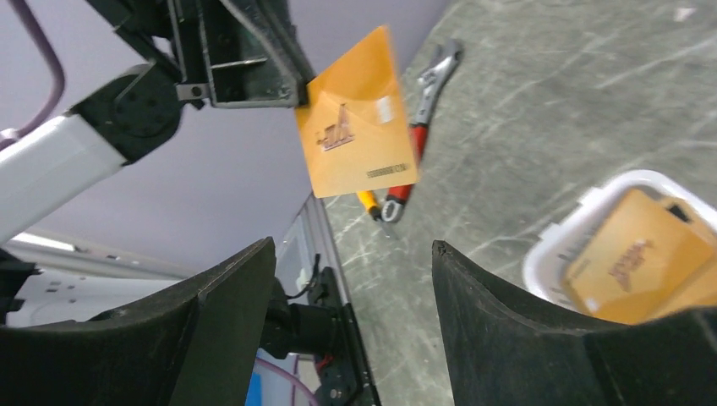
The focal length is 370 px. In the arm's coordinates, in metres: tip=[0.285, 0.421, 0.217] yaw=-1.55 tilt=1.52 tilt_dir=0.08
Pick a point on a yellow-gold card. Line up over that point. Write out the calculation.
Yellow-gold card: at (359, 151)
Where the gripper would land: (600, 332)
Error right in the picture: about 0.015 m (as if seen from straight overhead; perspective puts the point's pixel left of the landing spot)
Error up in the picture: about 0.037 m
Picture right, in the arm's axes = (cos(yaw), sin(yaw)) = (cos(-1.55), sin(-1.55)) = (0.021, -1.000)
Picture up, in the arm's axes = (-sin(yaw), cos(yaw)) = (1.000, 0.021)
Move = error right * picture right + error up * picture up = 0.015 * (0.021, -1.000) + 0.037 * (1.000, 0.021) = (0.037, -0.014) m
Target = tip + move = (0.285, 0.421) + (0.037, -0.014) = (0.322, 0.407) m
Length of the move = sqrt(0.037^2 + (-0.014)^2) = 0.040 m
Lined up before moving (within 0.02 m)? 0.040 >= 0.02, so no
